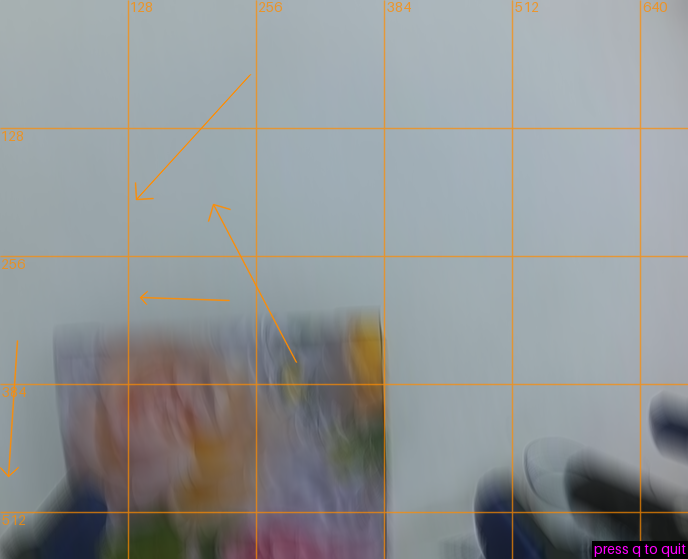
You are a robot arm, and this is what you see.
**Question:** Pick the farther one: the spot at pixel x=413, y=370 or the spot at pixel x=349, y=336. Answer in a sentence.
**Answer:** Of the spot at pixel x=413, y=370 and the spot at pixel x=349, y=336, the camera is farther from the spot at pixel x=413, y=370.

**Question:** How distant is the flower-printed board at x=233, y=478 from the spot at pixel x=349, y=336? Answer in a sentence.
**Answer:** The direct distance between the spot at pixel x=349, y=336 and the flower-printed board at x=233, y=478 works out to 6.5 inches.

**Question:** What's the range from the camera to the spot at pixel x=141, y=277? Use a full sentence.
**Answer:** The distance from the camera to the spot at pixel x=141, y=277 comes out to 14.6 inches.

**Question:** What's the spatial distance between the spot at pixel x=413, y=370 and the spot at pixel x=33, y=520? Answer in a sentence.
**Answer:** The distance from the spot at pixel x=413, y=370 to the spot at pixel x=33, y=520 is 18.1 inches.

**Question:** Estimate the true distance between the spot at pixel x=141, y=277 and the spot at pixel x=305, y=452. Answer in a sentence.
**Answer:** The direct distance between the spot at pixel x=141, y=277 and the spot at pixel x=305, y=452 works out to 8.5 inches.

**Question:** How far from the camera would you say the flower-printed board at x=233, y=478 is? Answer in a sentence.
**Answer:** The z-distance from the camera to the flower-printed board at x=233, y=478 is 13.7 inches.

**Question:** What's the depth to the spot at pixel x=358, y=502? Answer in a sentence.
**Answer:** In camera coordinates, the spot at pixel x=358, y=502 has a depth of 14.9 inches.

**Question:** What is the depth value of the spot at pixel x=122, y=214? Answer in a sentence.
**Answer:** In camera coordinates, the spot at pixel x=122, y=214 has a depth of 14.2 inches.

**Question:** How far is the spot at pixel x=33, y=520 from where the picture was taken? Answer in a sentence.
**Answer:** The spot at pixel x=33, y=520 is at a depth of 13.3 inches.

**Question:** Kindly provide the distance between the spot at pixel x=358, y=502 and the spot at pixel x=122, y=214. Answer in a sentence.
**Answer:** Measured in 3D, the distance from the spot at pixel x=358, y=502 to the spot at pixel x=122, y=214 is 13.5 inches.

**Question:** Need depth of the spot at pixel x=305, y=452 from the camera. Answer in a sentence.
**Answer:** The image puts the spot at pixel x=305, y=452 at a depth of 14.6 inches.

